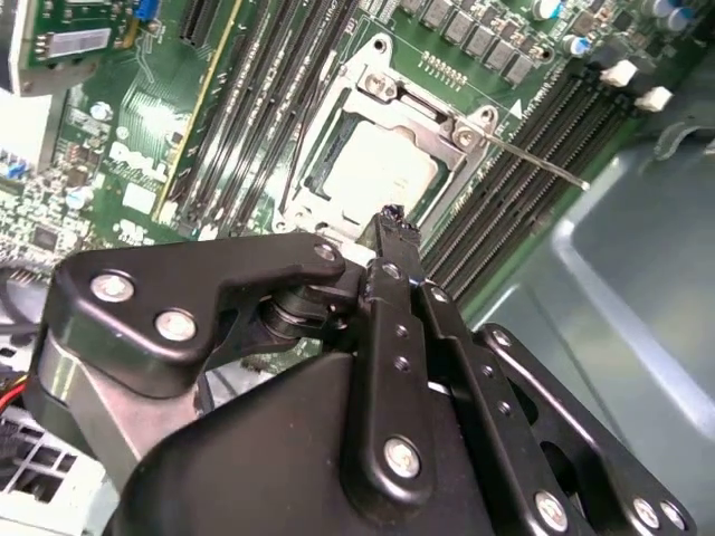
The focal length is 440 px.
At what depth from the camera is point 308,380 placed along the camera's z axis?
3.08 inches

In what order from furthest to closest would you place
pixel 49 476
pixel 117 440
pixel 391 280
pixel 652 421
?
1. pixel 49 476
2. pixel 652 421
3. pixel 391 280
4. pixel 117 440

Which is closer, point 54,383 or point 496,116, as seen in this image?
point 54,383

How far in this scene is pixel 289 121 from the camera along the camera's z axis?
0.636ft

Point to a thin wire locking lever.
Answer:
[536,160]

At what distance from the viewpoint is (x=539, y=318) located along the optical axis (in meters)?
0.207

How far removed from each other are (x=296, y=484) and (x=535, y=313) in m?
0.177

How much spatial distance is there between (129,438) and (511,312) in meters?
0.200

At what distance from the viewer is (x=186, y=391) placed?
0.234 feet

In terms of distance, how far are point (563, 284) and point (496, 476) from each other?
15.2 centimetres

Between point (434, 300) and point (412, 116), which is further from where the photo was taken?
point (412, 116)

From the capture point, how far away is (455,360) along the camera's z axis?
9.7 cm

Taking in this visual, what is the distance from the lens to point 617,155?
0.206 m

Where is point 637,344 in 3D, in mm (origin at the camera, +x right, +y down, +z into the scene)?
(101, 28, 157)

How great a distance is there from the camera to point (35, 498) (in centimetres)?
21.5

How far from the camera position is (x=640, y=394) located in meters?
0.147

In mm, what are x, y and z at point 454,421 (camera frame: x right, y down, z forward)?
(19, 31, 86)

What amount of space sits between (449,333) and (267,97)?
134 millimetres
